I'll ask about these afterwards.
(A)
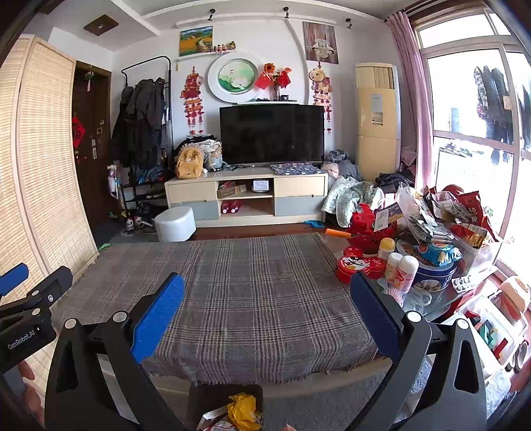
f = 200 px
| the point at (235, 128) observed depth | 1.9 metres. |
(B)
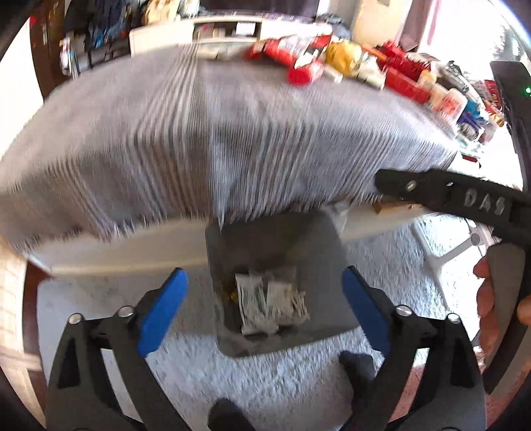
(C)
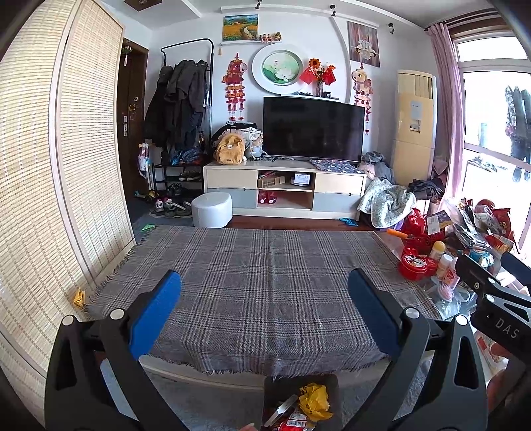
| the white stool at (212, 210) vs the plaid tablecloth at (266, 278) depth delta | 0.9 metres. |
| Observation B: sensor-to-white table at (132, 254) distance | 0.4 metres. |
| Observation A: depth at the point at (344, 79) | 1.8 metres. |
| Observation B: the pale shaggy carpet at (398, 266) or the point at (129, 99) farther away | The pale shaggy carpet at (398, 266). |
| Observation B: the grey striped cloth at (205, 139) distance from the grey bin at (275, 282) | 0.4 metres. |
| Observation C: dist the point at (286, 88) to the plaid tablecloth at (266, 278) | 2.0 metres. |
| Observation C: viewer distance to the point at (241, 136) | 1.8 metres. |
